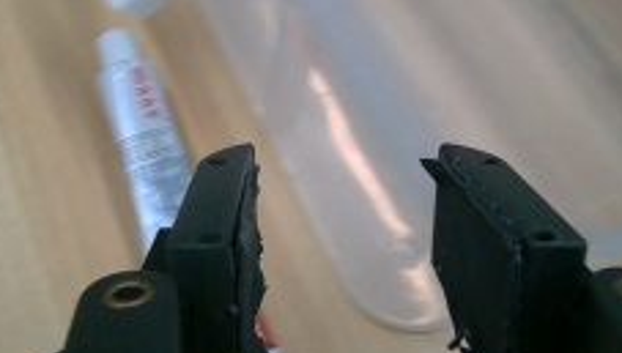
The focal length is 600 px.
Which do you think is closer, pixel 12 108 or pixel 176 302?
pixel 176 302

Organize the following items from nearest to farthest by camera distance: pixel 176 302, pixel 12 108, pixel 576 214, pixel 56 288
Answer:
pixel 176 302
pixel 56 288
pixel 12 108
pixel 576 214

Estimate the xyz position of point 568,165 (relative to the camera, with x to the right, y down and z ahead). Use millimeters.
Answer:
(104, -5, 244)

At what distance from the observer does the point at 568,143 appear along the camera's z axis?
248mm

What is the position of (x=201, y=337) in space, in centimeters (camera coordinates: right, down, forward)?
(-1.3, 2.0, 7.3)

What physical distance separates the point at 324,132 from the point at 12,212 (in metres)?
0.12

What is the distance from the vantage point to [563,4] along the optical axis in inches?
11.09

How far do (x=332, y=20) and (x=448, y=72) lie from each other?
2.13 inches

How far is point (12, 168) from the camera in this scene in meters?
0.20

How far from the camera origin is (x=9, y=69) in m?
0.22

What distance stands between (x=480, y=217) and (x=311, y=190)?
0.463ft

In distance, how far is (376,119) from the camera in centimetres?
23.8

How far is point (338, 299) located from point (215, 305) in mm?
137

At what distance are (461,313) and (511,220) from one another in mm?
20

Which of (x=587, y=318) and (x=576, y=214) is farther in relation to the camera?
(x=576, y=214)

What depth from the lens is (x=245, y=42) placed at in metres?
0.24

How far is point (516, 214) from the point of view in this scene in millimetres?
78

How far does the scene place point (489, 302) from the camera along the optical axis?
0.08m

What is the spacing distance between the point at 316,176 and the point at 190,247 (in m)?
0.15

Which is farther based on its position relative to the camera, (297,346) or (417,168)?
(417,168)

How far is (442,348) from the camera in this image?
20.4cm

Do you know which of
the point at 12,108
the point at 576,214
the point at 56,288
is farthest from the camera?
the point at 576,214

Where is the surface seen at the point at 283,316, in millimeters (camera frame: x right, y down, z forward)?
(-9, 46, 200)
